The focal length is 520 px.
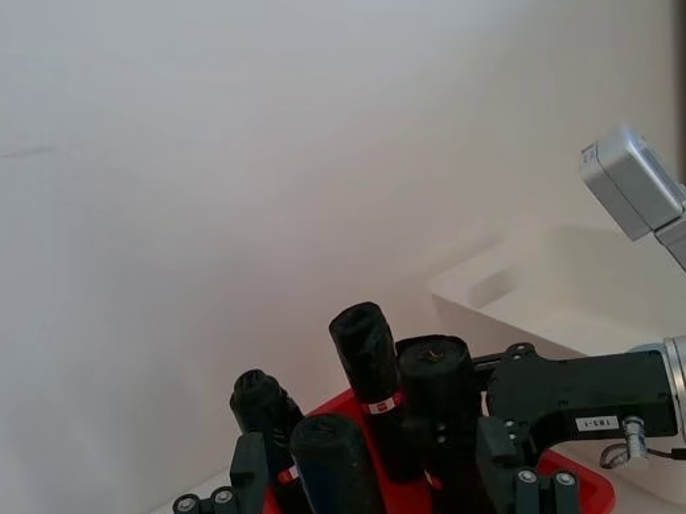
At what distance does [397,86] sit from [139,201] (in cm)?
29.1

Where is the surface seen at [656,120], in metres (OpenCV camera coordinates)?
(0.462, -0.201, 0.762)

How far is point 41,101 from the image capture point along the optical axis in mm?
419

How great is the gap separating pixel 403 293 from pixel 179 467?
11.88 inches

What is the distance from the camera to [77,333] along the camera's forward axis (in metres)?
0.45

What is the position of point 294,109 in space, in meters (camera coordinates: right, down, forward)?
(-0.048, -0.145, 0.517)

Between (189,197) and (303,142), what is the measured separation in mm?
125

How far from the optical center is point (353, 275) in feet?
1.88

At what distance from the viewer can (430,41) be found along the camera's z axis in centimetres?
57.3

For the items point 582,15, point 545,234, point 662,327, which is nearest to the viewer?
point 662,327

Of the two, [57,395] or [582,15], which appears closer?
[57,395]

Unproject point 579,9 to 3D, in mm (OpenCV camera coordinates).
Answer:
(299, -312, 659)

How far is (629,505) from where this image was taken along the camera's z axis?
1.192ft

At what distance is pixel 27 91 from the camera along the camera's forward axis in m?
0.41

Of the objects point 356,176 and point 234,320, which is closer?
point 234,320

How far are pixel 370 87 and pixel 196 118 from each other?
18.5 cm

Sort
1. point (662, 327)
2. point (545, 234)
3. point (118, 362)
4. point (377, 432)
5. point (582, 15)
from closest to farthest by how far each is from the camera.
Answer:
point (377, 432) → point (118, 362) → point (662, 327) → point (545, 234) → point (582, 15)

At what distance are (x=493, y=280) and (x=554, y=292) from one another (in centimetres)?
8.1

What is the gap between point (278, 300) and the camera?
537 mm

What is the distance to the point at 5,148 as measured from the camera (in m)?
0.41

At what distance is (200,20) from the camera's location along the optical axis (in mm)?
466

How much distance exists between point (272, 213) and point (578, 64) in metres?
0.45

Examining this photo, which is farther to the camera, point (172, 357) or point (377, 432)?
point (172, 357)
